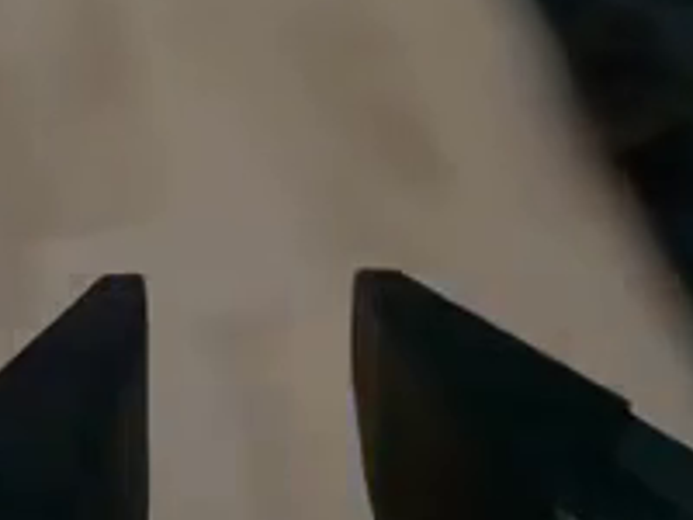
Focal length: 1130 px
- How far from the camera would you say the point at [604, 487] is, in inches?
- 2.8 in
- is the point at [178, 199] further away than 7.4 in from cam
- Yes
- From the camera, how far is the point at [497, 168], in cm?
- 40.1 cm
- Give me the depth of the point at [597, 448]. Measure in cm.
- 7.5 cm
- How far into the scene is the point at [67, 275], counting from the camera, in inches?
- 13.6 in
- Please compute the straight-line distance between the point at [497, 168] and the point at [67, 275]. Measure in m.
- 0.153 m
